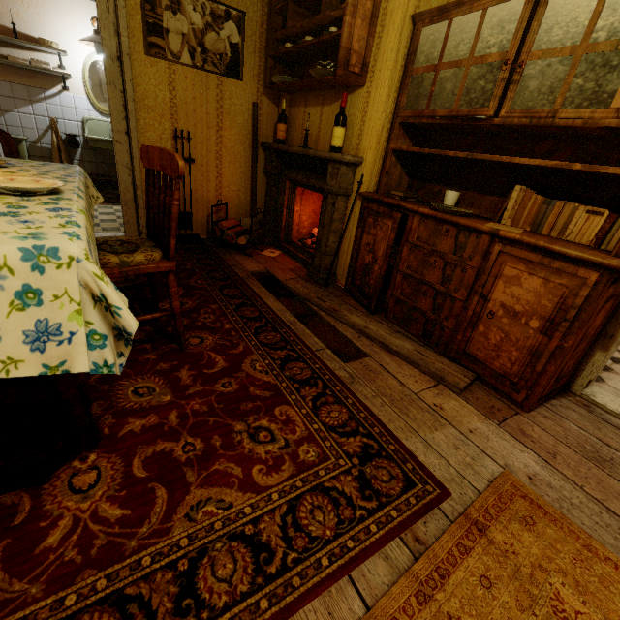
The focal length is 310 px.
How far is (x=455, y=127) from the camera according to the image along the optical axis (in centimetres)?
234

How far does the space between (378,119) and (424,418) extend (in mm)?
2341

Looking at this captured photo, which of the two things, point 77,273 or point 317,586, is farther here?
point 317,586

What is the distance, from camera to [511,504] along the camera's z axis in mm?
1308

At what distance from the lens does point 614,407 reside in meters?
2.00

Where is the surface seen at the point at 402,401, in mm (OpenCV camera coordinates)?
(539, 533, 1805)

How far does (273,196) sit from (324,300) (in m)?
1.95

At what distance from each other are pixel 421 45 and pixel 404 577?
3126 millimetres

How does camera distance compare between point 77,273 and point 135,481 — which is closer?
point 77,273

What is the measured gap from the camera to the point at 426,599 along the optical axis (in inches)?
38.4

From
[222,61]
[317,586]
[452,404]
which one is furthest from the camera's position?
[222,61]

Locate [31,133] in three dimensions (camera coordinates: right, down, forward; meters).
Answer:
(-4.18, -2.65, 4.65)

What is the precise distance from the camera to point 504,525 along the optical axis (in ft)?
4.00

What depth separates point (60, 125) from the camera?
478 cm

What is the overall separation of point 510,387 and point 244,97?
3.92 metres

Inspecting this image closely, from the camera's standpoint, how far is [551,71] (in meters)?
1.67

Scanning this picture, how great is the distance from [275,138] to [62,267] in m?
3.75

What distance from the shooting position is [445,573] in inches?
41.2

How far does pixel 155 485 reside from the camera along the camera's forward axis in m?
1.17

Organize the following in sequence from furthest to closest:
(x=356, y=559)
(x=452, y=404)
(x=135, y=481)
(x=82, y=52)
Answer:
(x=82, y=52) > (x=452, y=404) > (x=135, y=481) > (x=356, y=559)

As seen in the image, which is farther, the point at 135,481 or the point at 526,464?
the point at 526,464

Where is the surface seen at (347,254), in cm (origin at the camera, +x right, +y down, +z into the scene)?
(37, -56, 311)

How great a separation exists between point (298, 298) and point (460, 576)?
7.20 feet
